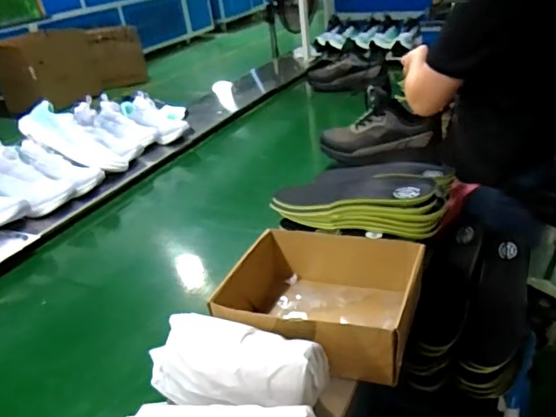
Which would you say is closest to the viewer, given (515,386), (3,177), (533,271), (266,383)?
(266,383)

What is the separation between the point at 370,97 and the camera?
1233 millimetres

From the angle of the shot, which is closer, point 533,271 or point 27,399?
point 27,399

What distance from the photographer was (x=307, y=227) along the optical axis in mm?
839

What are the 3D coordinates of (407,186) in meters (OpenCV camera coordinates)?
(0.211, -0.030, 0.794)

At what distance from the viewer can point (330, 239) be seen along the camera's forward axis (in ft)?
2.725

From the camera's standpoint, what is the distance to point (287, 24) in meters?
2.497

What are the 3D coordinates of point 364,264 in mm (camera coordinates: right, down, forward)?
(148, 97, 813)

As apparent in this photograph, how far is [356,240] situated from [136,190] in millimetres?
745

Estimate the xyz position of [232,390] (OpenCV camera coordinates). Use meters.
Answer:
(-0.051, 0.212, 0.552)

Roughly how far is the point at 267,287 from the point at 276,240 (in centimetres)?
8.0

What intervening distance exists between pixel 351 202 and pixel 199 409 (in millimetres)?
426

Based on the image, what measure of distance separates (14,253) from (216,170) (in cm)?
49.9

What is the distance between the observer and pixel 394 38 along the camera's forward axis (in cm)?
224.6

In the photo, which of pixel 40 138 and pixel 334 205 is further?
pixel 40 138

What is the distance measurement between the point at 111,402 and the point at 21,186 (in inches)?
25.91

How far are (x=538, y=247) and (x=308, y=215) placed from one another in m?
1.568

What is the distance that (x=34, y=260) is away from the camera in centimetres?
112.6

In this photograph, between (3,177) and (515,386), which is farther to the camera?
(3,177)

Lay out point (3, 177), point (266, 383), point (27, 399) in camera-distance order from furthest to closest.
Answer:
point (3, 177) > point (27, 399) > point (266, 383)

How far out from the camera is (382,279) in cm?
80.0

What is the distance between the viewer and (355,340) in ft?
1.956

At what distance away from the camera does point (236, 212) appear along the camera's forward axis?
3.964 ft
